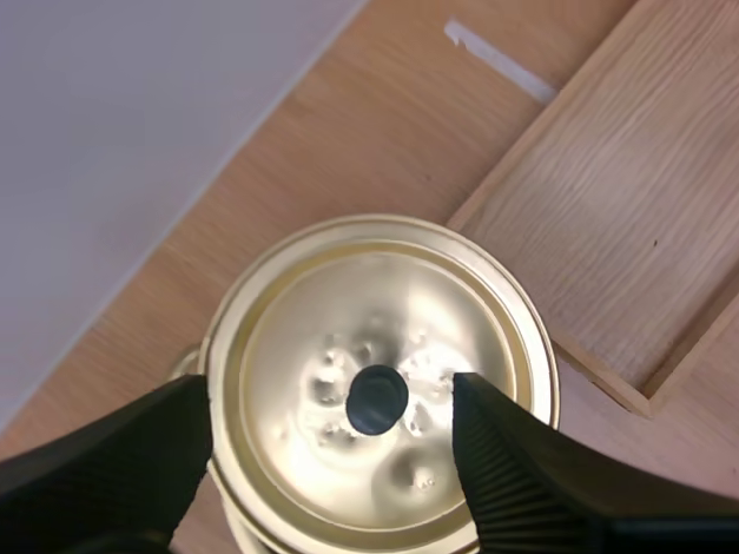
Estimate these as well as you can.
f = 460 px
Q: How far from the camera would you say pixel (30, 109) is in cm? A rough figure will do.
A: 20
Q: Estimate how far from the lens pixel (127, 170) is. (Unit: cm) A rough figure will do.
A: 28
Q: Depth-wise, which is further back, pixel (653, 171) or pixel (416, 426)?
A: pixel (653, 171)
